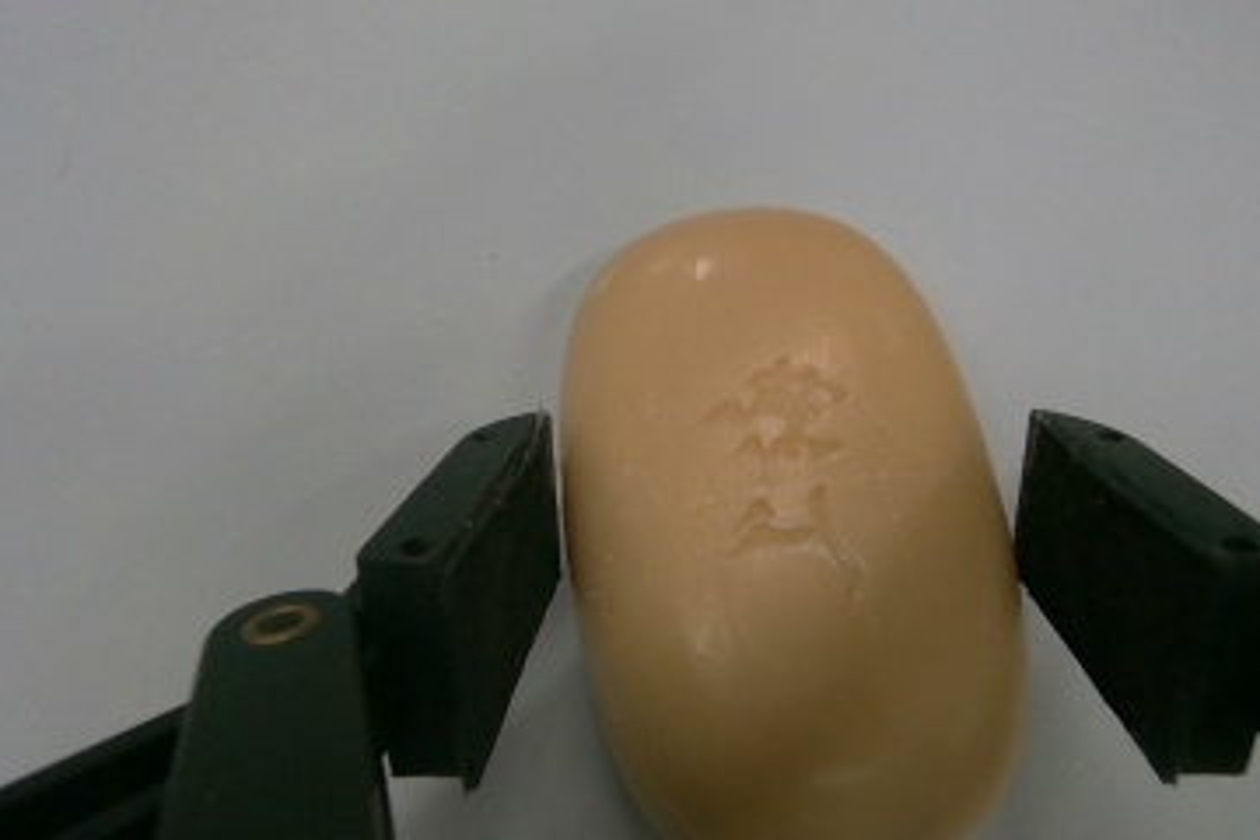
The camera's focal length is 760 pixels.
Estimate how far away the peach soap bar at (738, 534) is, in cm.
8.8
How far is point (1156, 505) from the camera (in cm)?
7.3
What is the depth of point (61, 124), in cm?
14.0
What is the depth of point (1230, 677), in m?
0.067
